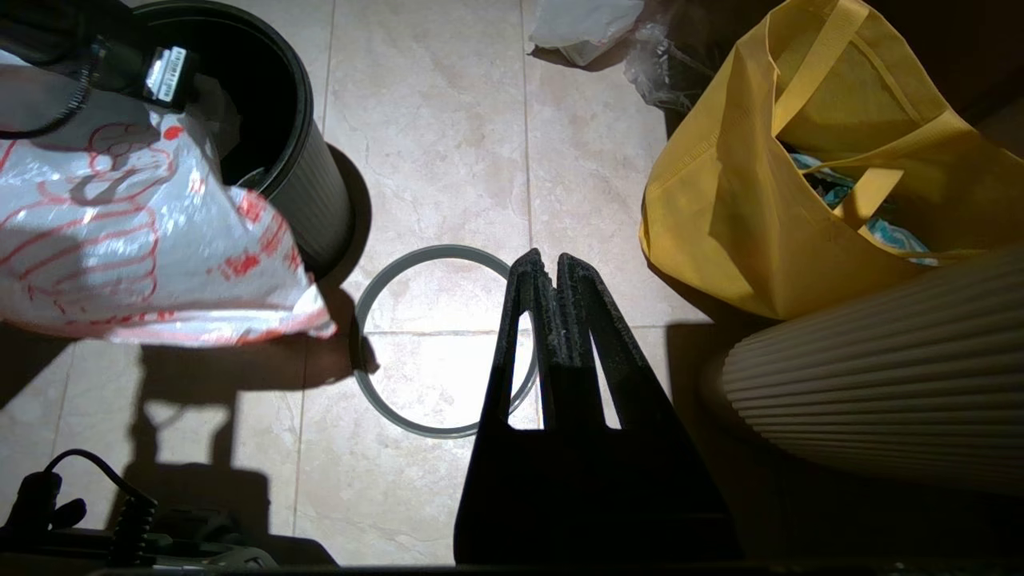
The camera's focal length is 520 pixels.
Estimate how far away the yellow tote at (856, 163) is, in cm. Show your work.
Real size ~ 28.1 cm
Edge pixels: (719, 297), (934, 88)
Apparent size = sqrt((934 - 719)**2 + (297 - 88)**2) = 300 px
Depth = focal length * real size / apparent size = 520 * 28.1 / 300 = 48.7 cm
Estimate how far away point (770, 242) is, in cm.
49.6
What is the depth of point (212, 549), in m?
0.44
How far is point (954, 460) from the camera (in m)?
0.36
